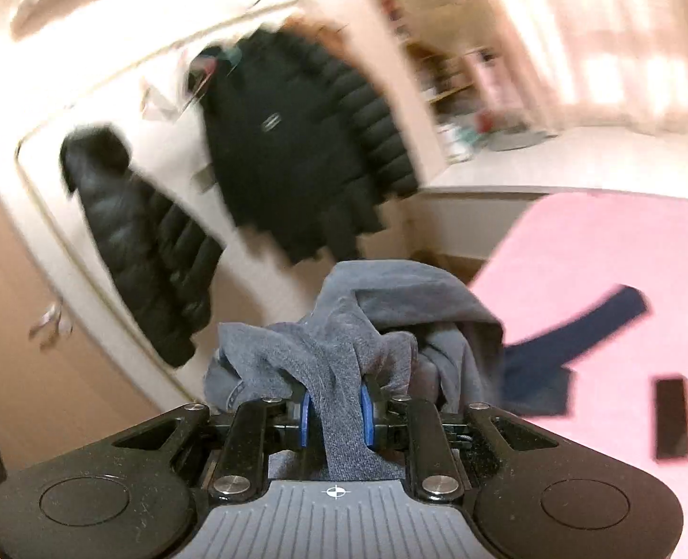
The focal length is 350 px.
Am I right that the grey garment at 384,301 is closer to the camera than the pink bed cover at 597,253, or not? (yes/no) Yes
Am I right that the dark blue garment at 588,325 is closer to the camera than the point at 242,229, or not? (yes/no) Yes
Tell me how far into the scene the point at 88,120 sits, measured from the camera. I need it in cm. 86.3 centimetres
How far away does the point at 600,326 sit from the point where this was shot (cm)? 50.9 centimetres
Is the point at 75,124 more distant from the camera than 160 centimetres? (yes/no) No
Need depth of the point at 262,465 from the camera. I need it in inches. 2.4 inches
